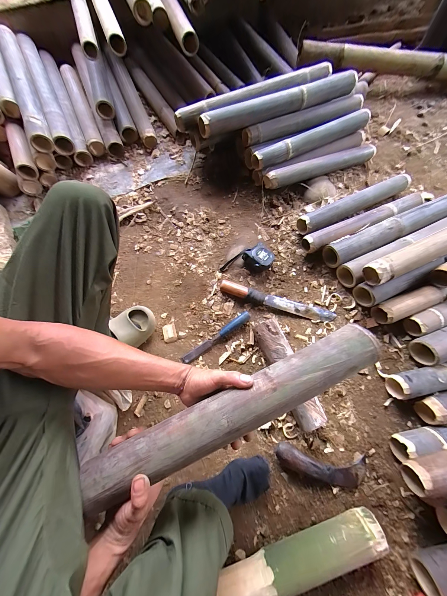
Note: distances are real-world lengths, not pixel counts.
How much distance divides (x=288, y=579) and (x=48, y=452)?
0.487 m

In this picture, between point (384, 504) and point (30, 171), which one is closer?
point (384, 504)

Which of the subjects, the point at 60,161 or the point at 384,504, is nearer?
the point at 384,504

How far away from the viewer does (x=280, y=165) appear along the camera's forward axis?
766mm

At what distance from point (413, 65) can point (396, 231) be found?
859 mm

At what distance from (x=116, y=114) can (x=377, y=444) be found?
4.316ft

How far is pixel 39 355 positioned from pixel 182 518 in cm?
34.5

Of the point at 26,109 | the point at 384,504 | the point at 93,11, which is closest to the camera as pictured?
the point at 384,504

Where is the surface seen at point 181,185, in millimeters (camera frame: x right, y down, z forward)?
(-151, -405, 793)

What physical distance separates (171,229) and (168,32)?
686mm

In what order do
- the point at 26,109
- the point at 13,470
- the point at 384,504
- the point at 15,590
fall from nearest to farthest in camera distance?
the point at 15,590 < the point at 13,470 < the point at 384,504 < the point at 26,109

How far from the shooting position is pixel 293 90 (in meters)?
0.740

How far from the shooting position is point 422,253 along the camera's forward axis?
57.8 cm

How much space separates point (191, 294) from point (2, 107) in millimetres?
845

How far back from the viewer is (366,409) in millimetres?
566

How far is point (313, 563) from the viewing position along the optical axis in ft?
1.368

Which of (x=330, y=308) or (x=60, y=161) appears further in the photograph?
(x=60, y=161)

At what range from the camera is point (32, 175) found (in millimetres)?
705

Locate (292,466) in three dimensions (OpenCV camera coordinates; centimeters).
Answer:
(15.8, 38.5, 50.1)

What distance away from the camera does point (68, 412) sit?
360 mm

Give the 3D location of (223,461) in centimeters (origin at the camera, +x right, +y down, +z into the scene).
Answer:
(0.0, 39.2, 52.8)

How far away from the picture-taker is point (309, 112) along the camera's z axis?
2.528 feet

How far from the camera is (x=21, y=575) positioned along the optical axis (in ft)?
0.594
